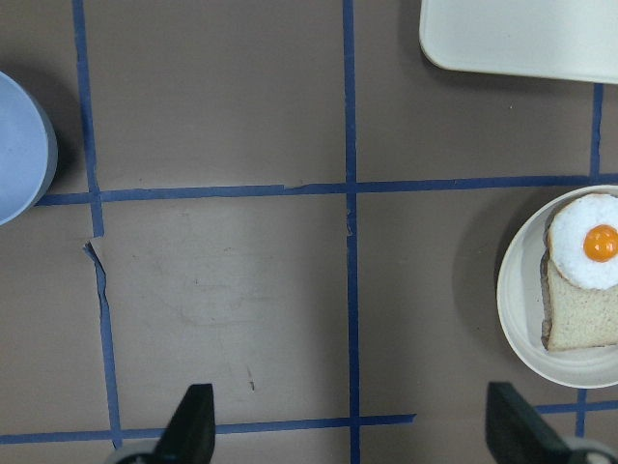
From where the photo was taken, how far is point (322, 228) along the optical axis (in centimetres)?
43.3

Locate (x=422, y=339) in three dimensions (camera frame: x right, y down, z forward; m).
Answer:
(0.112, 0.107, 0.453)

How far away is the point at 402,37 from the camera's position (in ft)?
1.354

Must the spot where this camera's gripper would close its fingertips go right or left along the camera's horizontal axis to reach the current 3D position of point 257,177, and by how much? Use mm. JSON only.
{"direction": "left", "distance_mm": 64}

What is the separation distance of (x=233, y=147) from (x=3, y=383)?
322 mm

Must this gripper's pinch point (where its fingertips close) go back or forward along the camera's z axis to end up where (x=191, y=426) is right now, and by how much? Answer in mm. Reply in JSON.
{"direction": "back", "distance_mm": 40}

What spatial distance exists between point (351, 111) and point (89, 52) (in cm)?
24.2

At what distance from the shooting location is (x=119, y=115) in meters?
0.409

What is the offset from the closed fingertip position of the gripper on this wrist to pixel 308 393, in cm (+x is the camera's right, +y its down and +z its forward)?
(-1.6, 10.5, 29.4)

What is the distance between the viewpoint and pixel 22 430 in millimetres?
443

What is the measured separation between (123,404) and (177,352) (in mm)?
77

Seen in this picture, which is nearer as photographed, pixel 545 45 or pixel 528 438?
pixel 528 438

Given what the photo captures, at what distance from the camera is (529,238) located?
0.431m

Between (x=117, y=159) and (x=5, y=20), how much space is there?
15.2 centimetres

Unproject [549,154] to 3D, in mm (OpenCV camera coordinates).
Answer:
(231, -77, 435)

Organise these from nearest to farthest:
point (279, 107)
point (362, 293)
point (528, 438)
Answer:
1. point (528, 438)
2. point (279, 107)
3. point (362, 293)

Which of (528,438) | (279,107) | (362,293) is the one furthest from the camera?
(362,293)

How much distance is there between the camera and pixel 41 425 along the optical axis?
1.455ft

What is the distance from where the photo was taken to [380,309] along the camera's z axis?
44.6cm

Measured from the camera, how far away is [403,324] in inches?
17.70

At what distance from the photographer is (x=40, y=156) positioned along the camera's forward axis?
396mm

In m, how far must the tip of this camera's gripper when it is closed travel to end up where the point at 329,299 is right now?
0.282

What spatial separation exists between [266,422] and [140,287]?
7.32 inches

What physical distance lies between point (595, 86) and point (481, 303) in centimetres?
23.5

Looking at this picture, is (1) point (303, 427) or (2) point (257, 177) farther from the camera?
(1) point (303, 427)

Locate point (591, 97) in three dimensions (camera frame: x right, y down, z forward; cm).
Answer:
(26.9, -13.1, 42.9)

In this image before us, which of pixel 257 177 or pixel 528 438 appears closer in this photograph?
pixel 528 438
